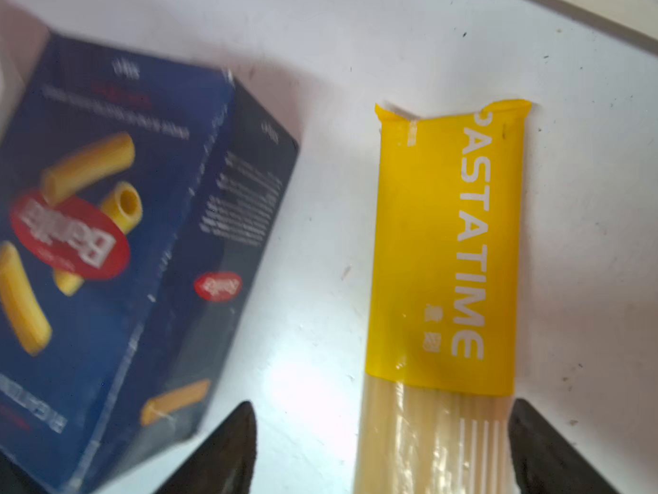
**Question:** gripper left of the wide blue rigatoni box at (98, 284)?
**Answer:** no

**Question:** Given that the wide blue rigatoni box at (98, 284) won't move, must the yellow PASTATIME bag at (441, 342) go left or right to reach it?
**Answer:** left

